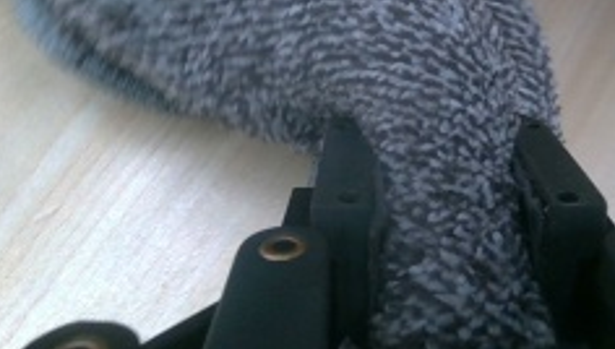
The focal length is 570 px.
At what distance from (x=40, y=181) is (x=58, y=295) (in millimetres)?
26

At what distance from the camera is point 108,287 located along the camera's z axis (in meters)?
0.13

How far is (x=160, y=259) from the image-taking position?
0.13 meters

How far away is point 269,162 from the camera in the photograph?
0.14 metres

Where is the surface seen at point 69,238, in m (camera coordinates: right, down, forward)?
(-0.052, 0.014, 0.135)

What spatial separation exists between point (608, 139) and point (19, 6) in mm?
153

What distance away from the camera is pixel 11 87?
142 millimetres

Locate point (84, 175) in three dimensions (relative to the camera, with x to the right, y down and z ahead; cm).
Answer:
(-5.1, 0.0, 13.8)

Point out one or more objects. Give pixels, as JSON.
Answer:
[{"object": "grey knitted cloth", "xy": [347, 32]}]

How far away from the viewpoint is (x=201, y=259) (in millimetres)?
135

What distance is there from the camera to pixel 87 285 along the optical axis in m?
0.13

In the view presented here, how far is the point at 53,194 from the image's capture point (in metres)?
0.14

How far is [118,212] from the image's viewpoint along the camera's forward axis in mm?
136
